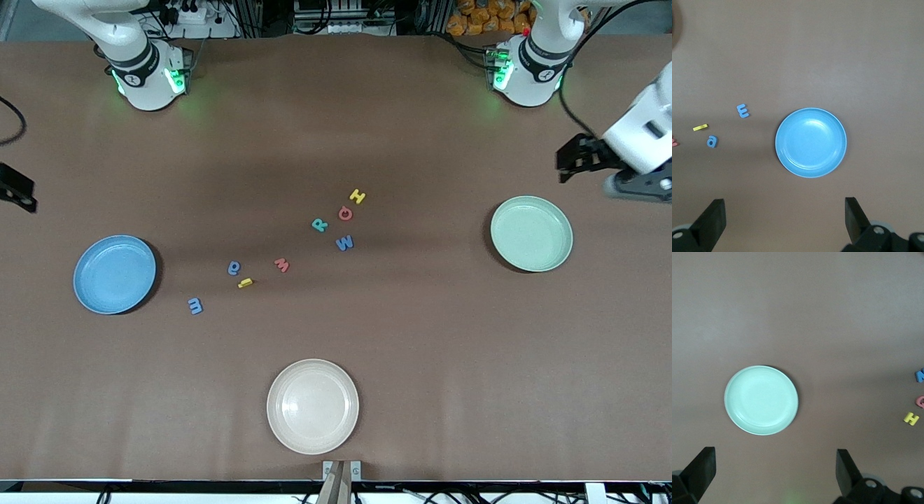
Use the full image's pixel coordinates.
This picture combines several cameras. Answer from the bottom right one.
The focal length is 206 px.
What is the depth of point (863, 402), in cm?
58.4
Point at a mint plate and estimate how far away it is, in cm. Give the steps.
Pixel: (761, 400)
Edge pixels: (724, 400), (798, 400)
Span in the image = 798 − 724 = 74 px
True span ≈ 20.2 cm
Distance = focal length × true span ÷ span in the image = 206 × 20.2 ÷ 74 = 56.2 cm
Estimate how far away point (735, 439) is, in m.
0.612
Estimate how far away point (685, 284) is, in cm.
52.1
